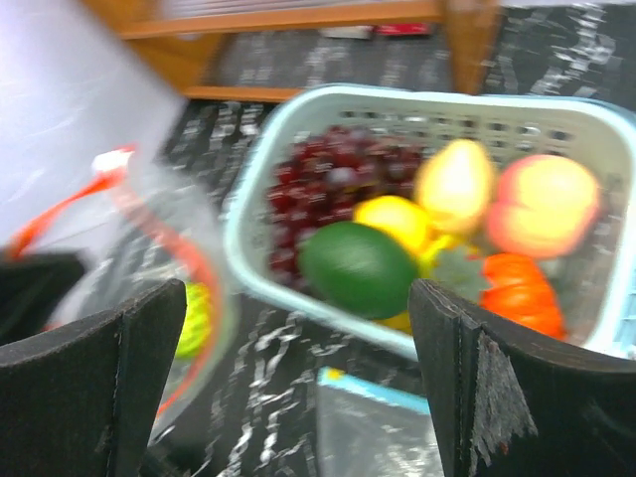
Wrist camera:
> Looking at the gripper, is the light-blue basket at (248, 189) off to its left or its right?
left
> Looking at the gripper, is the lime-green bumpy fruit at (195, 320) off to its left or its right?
left
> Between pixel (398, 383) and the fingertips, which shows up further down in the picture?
pixel (398, 383)
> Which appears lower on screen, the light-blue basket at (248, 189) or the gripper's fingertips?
the gripper's fingertips
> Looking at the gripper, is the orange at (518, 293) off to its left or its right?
right
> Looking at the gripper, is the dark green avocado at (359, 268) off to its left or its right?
right
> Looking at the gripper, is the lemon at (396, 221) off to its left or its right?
right
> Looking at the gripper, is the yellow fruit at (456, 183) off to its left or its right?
right
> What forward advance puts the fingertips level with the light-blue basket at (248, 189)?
173 millimeters
